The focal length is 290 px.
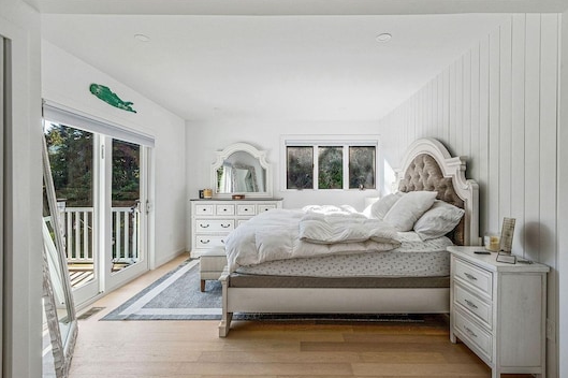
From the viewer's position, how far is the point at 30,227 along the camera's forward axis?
152cm

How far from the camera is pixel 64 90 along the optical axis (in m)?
2.64

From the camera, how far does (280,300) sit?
2297mm

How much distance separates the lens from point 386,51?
2.49 meters

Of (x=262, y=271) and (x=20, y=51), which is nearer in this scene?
(x=20, y=51)

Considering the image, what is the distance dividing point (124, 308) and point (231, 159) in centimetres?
299

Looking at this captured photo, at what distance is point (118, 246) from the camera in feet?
11.8

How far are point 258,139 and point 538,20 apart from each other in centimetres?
406

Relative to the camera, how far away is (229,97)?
3.90 m

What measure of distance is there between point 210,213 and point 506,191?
3.92 m

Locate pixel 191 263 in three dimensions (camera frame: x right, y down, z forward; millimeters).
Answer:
(-1347, 1098, 4382)

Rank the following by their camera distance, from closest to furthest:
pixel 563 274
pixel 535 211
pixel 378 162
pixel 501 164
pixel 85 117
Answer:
pixel 563 274, pixel 535 211, pixel 501 164, pixel 85 117, pixel 378 162

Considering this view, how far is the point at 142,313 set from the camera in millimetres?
2702

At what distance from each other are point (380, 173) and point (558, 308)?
3600 millimetres

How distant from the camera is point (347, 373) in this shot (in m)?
1.78

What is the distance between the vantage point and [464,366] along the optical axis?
5.93ft

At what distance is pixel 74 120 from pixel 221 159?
2600 millimetres

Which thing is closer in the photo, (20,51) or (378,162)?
(20,51)

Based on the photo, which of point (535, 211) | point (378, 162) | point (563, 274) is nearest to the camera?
point (563, 274)

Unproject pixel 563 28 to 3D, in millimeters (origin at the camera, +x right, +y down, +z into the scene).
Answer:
(1425, -818, 1434)

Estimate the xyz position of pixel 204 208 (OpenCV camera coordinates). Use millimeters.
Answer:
(-1264, 320, 4780)

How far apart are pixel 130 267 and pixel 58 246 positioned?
5.12 ft

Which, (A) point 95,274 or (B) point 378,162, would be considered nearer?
(A) point 95,274
